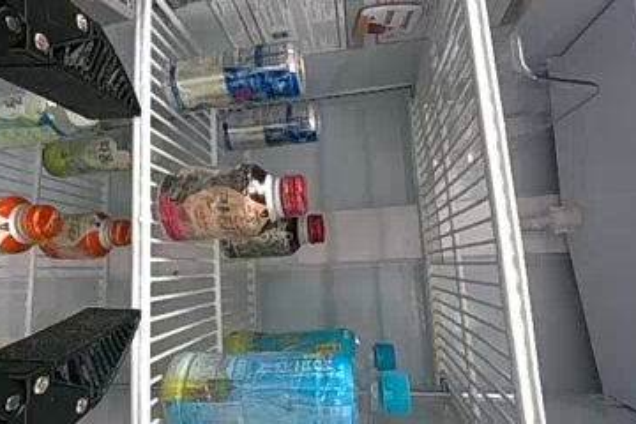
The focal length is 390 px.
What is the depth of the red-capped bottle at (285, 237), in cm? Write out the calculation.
Actual span ≈ 12.8 cm
Edge pixels: (229, 257), (324, 224)
Apparent span = √((324 − 229)² + (257 − 224)²) = 101 px
Depth = focal length × actual span / apparent span = 390 × 12.8 / 101 = 49.4 cm
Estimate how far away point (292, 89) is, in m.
0.358
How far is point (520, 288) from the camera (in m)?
0.256
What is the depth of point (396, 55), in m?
0.518
